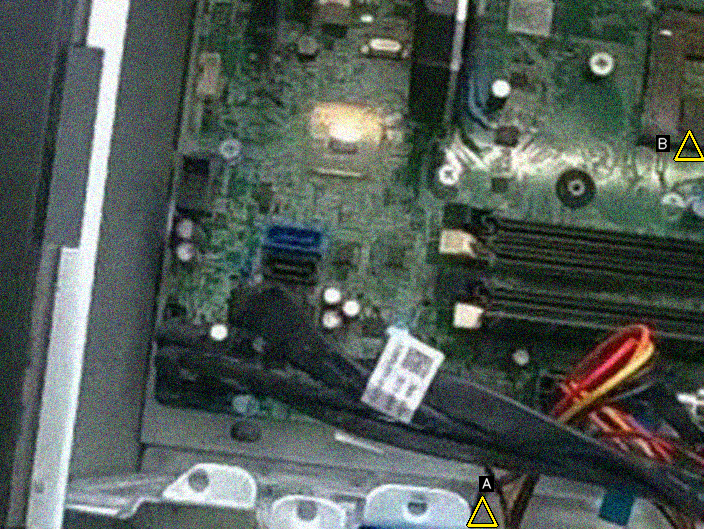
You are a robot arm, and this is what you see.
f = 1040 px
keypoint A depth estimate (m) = 0.261
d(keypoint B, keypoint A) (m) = 0.133
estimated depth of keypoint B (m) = 0.320
